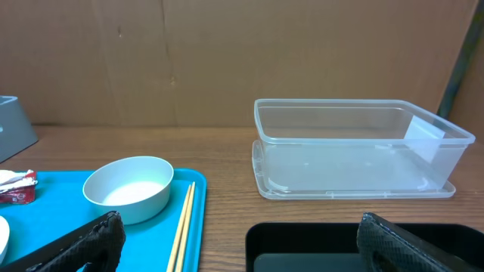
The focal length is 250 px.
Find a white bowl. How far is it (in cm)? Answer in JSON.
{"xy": [126, 188], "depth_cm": 39.4}
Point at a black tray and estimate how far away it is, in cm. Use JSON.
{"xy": [288, 246], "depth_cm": 28.7}
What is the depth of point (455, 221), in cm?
34.2
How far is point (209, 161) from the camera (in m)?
0.490
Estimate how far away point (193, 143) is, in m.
0.558
